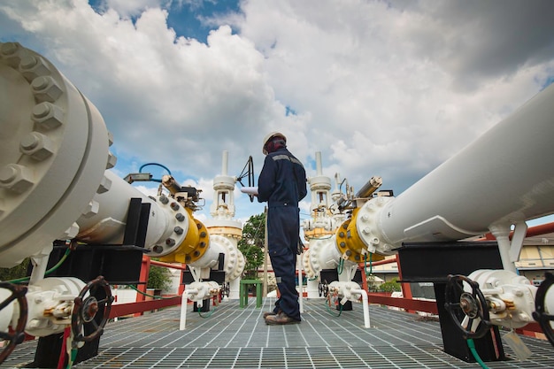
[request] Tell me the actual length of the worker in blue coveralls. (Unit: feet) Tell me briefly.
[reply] Around 5.9 feet, longest side.
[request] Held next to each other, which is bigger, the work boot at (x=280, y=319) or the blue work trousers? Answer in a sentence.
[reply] I'd go with the blue work trousers.
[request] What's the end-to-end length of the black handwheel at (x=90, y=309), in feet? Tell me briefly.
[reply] Around 1.0 feet long.
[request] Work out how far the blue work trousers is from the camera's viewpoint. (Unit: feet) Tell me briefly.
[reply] Close to 10.1 feet.
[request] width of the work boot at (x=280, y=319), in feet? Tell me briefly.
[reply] 0.4 feet wide.
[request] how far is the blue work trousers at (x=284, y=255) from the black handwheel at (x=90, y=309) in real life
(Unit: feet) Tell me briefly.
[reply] approx 6.0 feet
